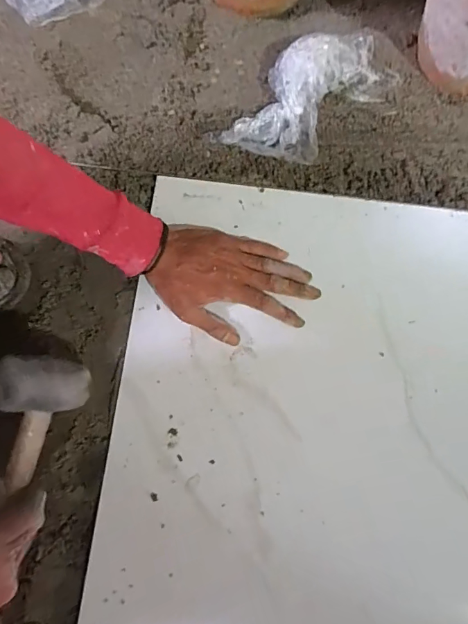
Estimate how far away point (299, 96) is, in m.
0.517
